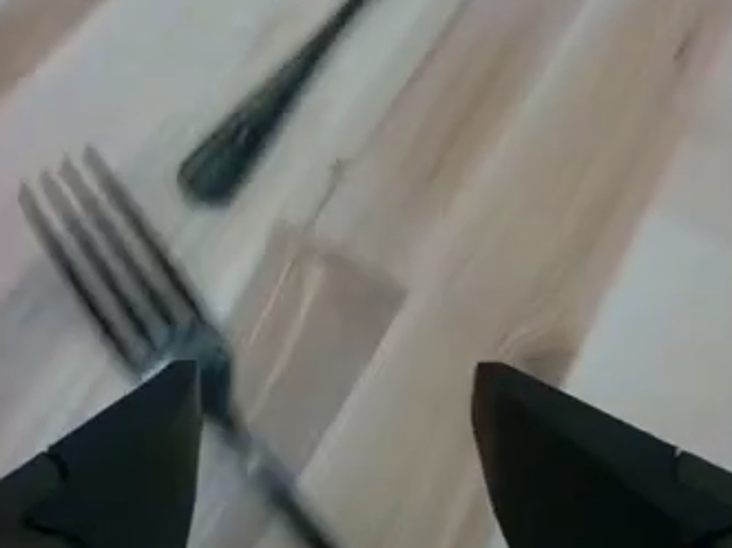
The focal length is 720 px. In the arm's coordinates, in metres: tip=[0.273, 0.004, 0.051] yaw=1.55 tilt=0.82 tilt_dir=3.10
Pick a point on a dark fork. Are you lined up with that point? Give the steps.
Dark fork: at (138, 290)
Where the gripper would land if it went straight down: (311, 476)
Offset right in the image ≈ -0.044 m
Offset up in the image ≈ 0.047 m
Image right, in the arm's axes = (cos(yaw), sin(yaw)) = (cos(1.55), sin(1.55)) = (0.021, 1.000)
Image up, in the arm's axes = (-sin(yaw), cos(yaw)) = (-1.000, 0.021)
Move = offset right × image right + offset up × image up = -0.044 × (0.021, 1.000) + 0.047 × (-1.000, 0.021) = (-0.048, -0.043) m
Goal = tip + move = (0.273, 0.004) + (-0.048, -0.043) = (0.225, -0.039) m
Length of the move = √((-0.048)² + (-0.043)²) = 0.064 m
Lined up (within 0.02 m)? 0.064 ≥ 0.02, so no
